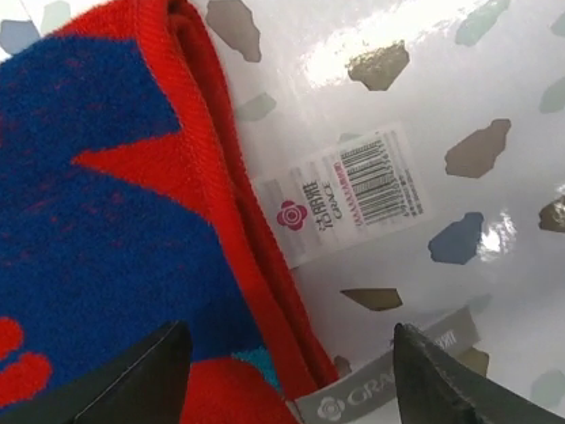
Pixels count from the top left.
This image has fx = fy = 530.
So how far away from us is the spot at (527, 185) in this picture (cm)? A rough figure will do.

15 centimeters

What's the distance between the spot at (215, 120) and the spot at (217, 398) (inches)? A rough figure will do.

3 inches

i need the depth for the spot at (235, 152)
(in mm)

148 millimeters

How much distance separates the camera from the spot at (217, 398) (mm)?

156 millimeters

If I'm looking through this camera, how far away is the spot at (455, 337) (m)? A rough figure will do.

0.16 meters

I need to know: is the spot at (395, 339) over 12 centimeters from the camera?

Yes

